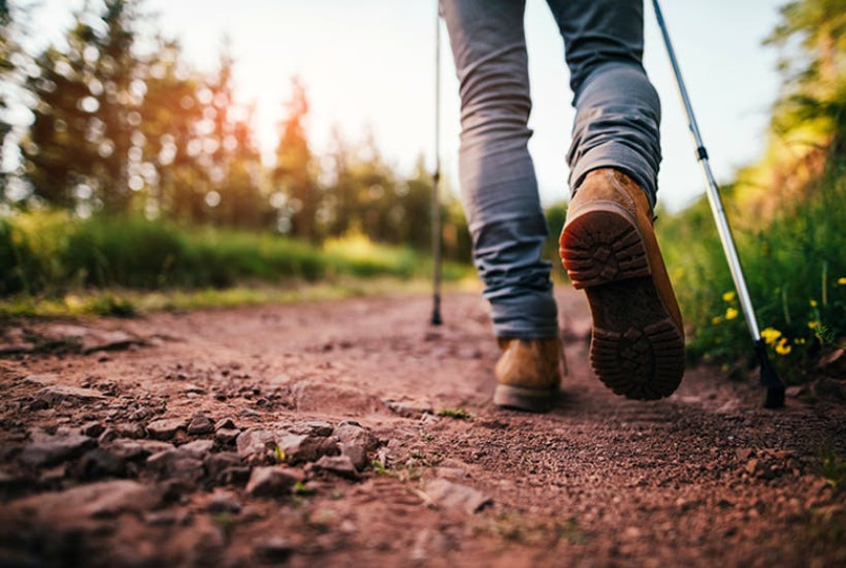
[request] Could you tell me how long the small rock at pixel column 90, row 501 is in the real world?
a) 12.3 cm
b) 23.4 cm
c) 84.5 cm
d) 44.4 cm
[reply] a)
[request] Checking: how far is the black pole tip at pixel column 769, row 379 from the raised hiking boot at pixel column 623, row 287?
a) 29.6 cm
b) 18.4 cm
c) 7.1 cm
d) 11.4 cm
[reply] a)
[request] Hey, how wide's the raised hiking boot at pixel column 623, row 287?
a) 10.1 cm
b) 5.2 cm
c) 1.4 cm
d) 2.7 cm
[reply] a)
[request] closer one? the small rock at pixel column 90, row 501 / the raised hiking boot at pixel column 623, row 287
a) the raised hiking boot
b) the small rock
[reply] b)
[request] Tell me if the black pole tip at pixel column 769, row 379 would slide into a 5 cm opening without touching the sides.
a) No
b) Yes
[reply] b)
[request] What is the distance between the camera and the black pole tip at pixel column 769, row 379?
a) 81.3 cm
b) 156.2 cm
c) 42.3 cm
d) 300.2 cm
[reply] a)
